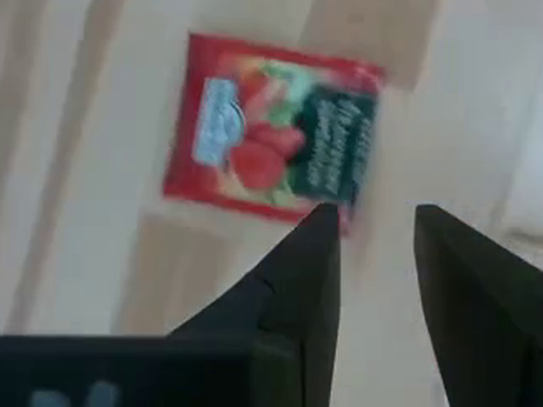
Query: Would the red strawberry sachet located at (278,109) make it through a 20 cm-wide passage? (yes/no)
Result: Yes
Query: Give the depth of the red strawberry sachet located at (278,109) relative to the camera. In cm, please.
Result: 20.7 cm
